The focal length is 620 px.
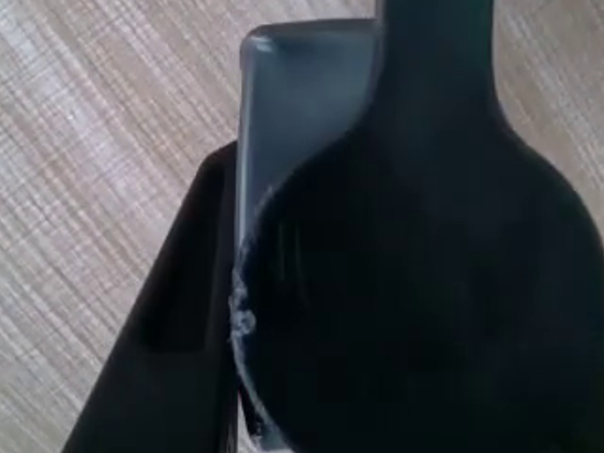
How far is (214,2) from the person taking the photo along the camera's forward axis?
0.191 m

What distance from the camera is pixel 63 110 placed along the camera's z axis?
0.620 ft

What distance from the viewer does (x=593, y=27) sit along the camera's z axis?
0.717 ft

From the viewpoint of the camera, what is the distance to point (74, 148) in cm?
19.2

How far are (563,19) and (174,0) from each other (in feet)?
0.441

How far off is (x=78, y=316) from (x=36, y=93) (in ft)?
0.240

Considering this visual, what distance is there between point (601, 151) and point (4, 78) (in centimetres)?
20.6

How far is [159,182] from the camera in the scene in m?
0.199

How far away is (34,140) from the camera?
18.9 centimetres

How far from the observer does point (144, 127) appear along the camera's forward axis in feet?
0.640

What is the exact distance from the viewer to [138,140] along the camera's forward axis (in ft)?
0.641

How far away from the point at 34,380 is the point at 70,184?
67mm

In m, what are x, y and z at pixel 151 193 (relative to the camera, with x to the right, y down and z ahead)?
(-0.049, -0.011, 0.200)

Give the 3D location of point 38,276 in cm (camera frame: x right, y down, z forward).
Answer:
(-8.5, 1.6, 19.8)

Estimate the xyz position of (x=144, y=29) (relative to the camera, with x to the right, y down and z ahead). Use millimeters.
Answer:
(-49, -62, 189)

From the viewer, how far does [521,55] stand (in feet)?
0.705

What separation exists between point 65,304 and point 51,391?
0.101 feet

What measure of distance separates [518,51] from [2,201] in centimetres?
17.9
